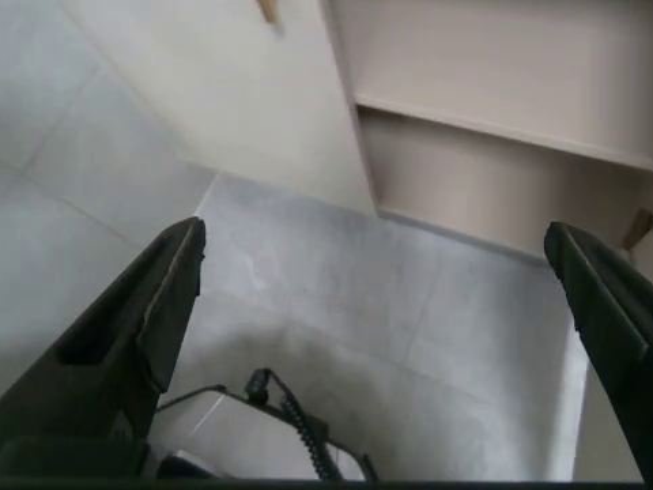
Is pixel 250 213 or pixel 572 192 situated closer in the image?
pixel 572 192

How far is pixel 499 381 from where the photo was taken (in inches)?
30.44

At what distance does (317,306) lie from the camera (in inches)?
35.74

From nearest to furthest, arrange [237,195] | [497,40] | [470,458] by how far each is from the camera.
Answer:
[497,40], [470,458], [237,195]

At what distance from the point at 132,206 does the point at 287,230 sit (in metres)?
0.309

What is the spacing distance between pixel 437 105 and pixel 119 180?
55.1cm

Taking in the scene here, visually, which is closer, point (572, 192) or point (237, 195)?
point (572, 192)

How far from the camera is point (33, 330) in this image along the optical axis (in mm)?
767

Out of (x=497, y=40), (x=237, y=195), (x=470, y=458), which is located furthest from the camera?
(x=237, y=195)

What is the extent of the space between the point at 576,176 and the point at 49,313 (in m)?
0.926

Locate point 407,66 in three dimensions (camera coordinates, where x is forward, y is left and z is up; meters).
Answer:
(0.552, -0.102, 0.224)

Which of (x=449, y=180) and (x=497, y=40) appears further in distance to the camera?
(x=449, y=180)

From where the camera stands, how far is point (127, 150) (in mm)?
761

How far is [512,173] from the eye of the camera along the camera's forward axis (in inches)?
30.06

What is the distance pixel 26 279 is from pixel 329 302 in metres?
0.516

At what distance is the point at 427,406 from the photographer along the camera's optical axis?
0.797 m

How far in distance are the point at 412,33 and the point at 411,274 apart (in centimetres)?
45.7

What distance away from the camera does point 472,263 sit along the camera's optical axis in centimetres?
85.3

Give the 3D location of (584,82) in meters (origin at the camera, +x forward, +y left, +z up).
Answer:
(0.491, -0.294, 0.185)

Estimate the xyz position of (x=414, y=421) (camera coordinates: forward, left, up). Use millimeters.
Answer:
(793, -159, -316)

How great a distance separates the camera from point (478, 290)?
836 mm

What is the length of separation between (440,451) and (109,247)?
0.697m

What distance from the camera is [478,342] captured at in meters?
0.805
